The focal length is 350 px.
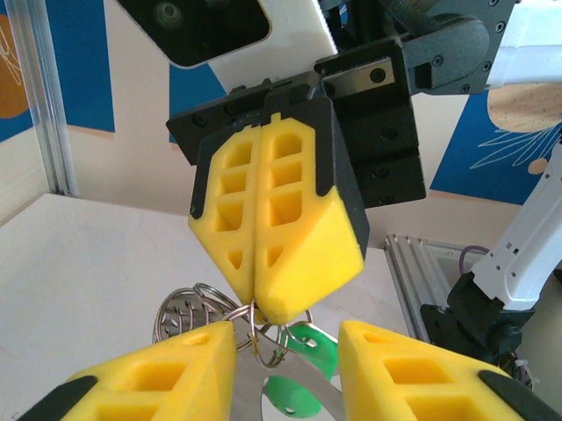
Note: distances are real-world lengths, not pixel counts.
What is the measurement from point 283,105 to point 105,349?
444mm

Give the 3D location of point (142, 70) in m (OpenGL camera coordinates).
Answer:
(-0.253, 0.254, -0.625)

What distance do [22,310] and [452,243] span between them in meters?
0.799

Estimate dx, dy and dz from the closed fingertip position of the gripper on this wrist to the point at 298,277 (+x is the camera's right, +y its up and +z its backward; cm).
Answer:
(0.3, 1.6, 0.0)

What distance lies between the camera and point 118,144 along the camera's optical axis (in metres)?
0.703

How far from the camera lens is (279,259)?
9.2cm

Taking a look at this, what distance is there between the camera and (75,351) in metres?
0.429

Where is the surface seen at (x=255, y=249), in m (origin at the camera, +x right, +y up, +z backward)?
(-0.007, -0.011, -0.097)

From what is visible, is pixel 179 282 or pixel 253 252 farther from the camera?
pixel 179 282

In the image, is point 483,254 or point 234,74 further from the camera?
point 483,254

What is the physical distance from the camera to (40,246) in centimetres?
57.0

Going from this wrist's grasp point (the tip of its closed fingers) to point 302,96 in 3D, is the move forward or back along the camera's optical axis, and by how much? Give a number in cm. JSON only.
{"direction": "forward", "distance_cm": 2.6}

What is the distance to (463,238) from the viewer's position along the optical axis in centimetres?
76.4

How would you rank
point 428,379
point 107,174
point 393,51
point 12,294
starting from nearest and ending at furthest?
1. point 428,379
2. point 393,51
3. point 12,294
4. point 107,174

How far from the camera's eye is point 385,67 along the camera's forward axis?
0.129 meters

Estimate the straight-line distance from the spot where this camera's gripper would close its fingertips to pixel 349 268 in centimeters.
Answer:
2.8

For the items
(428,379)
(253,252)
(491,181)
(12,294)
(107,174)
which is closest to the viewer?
(428,379)

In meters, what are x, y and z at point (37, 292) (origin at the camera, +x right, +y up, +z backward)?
(-0.351, -0.119, -0.491)

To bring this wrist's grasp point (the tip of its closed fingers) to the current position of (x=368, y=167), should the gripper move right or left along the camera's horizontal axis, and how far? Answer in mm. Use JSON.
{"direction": "right", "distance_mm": 36}

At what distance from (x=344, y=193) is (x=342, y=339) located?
4.2cm

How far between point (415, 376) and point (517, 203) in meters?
0.791

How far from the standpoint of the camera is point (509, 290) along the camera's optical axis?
1.322ft

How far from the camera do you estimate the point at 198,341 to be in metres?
0.081

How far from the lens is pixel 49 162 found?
2.308 feet

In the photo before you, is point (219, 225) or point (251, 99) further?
point (251, 99)

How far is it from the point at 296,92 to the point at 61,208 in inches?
27.21

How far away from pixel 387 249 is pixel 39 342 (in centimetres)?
62.4
